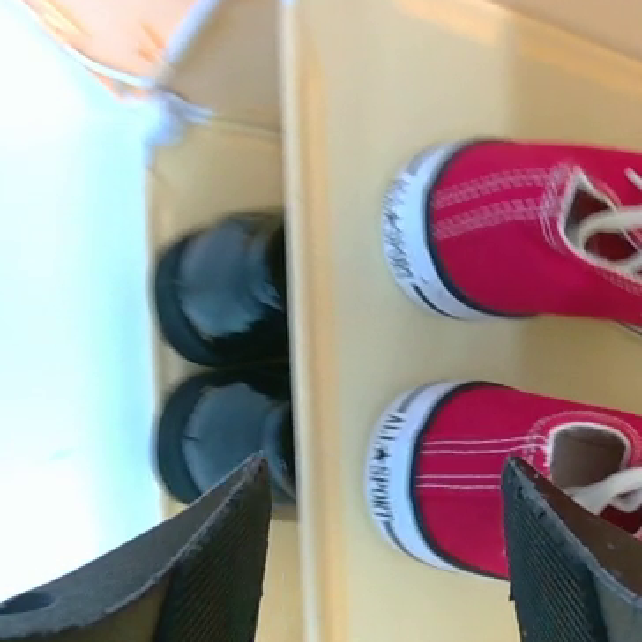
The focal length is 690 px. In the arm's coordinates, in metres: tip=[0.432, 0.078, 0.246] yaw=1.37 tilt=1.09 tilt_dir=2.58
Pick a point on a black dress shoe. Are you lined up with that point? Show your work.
Black dress shoe: pixel (221, 276)
Where the gripper would land, going straight down: (124, 462)
Offset right in the image ≈ 0.019 m
Offset up in the image ≈ 0.079 m
Image right, in the arm's axes = (cos(yaw), sin(yaw)) = (cos(1.37), sin(1.37)) = (0.199, 0.980)
Image up, in the arm's axes = (-sin(yaw), cos(yaw)) = (-0.980, 0.199)
Move = offset right × image right + offset up × image up = 0.019 × (0.199, 0.980) + 0.079 × (-0.980, 0.199) = (-0.074, 0.034) m
Goal = tip + move = (0.432, 0.078) + (-0.074, 0.034) = (0.358, 0.112) m
Length of the move = √((-0.074)² + 0.034²) = 0.081 m
Lined up (within 0.02 m)? 0.081 ≥ 0.02, so no
